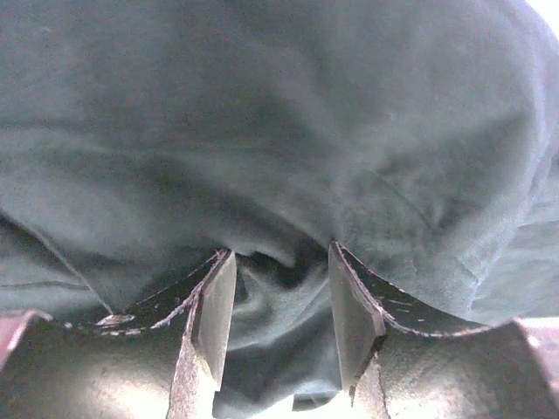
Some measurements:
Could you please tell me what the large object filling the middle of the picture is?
It is a piece of dark grey fabric, possibly a garment.
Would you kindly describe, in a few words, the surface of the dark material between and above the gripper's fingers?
Plain, with soft folds and wrinkles
Which sits in front relative to the camera, point (117, 57) or point (334, 279)?
point (117, 57)
Please report the distance between the lens and the black cloth located at (279, 287). (in cm) Roughly is fine.
14
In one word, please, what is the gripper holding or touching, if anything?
Fabric
